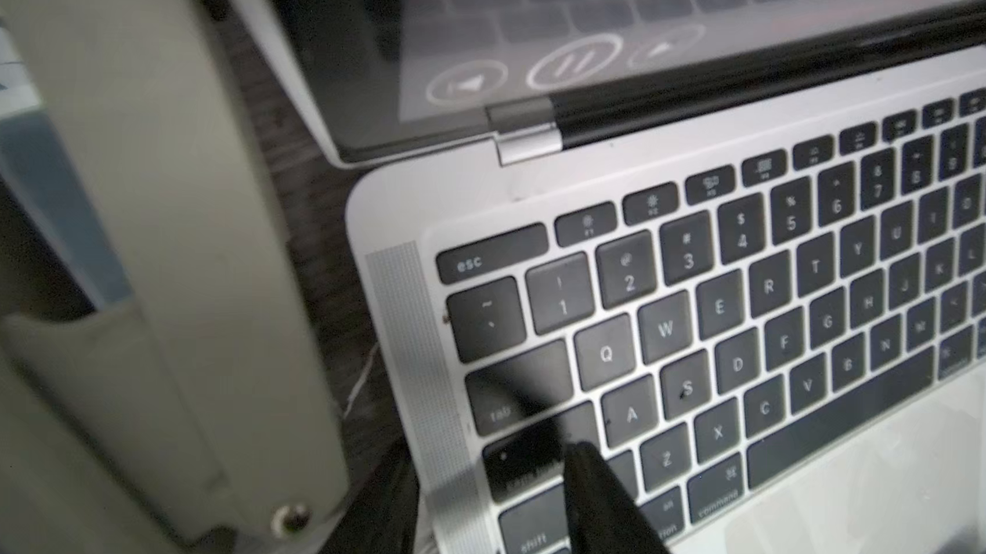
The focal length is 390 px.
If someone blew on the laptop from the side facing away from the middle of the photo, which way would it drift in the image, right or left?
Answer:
left
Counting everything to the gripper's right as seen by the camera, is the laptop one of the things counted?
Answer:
yes
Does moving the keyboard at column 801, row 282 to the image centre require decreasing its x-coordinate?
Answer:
yes
